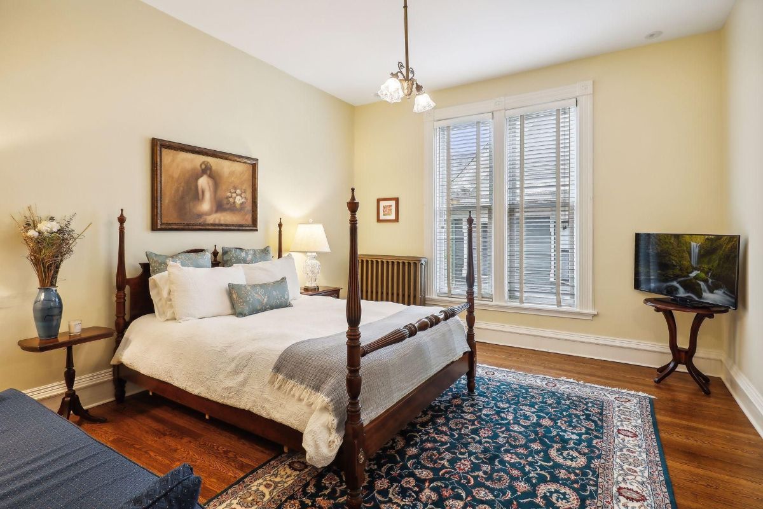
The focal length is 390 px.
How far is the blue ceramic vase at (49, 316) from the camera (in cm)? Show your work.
Edges: (47, 287), (47, 339)
Real span: about 31.5 cm
Span in pixels = 339 - 287 = 52 px
Distance from the camera = focal length * real span / span in pixels = 390 * 31.5 / 52 = 236.2 cm
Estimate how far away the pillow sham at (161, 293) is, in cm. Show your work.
Edges: (157, 273), (164, 320)
Real span: about 34.3 cm
Span in pixels = sqrt((164 - 157)^2 + (320 - 273)^2) = 48 px
Distance from the camera = focal length * real span / span in pixels = 390 * 34.3 / 48 = 278.7 cm
